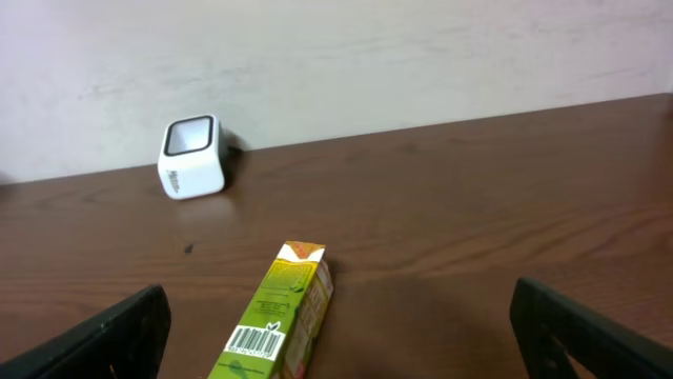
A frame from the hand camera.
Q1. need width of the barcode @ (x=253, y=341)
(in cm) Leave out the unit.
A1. 1.8

